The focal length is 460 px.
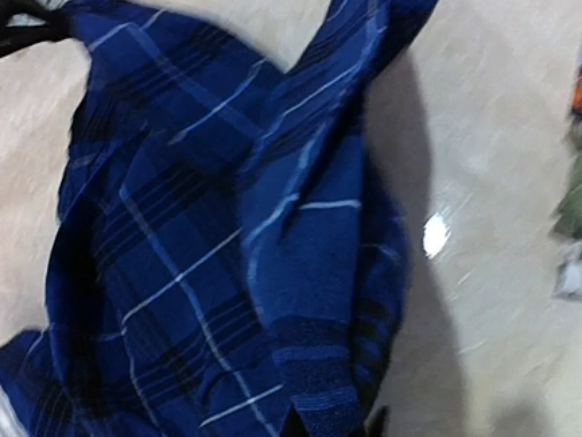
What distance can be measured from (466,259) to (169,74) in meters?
0.289

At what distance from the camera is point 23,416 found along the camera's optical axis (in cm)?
37.4

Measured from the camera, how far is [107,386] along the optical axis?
0.368 metres

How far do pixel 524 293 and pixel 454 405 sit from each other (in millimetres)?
91

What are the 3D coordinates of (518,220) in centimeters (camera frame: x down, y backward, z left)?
(0.4, -29.9, -16.0)

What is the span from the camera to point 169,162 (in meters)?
0.379

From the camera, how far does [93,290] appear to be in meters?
0.402

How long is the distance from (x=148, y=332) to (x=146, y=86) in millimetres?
210

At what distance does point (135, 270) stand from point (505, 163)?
0.309 meters

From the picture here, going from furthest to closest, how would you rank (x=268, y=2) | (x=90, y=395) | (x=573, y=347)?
1. (x=268, y=2)
2. (x=90, y=395)
3. (x=573, y=347)

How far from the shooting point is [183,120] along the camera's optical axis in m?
0.373

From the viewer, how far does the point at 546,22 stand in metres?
0.318

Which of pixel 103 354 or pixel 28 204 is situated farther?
pixel 28 204

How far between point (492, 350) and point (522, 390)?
0.120 feet

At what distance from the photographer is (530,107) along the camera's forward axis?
1.021 ft

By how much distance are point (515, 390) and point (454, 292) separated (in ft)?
0.274

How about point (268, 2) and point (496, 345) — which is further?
point (268, 2)

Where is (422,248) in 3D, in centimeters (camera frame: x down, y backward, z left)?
(2.3, -32.1, -9.4)

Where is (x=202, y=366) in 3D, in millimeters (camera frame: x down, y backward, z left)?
(113, -337, 68)

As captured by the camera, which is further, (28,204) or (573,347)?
(28,204)

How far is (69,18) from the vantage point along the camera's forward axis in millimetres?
373

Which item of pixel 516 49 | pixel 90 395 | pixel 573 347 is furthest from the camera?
pixel 90 395

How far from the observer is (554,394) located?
0.264 metres
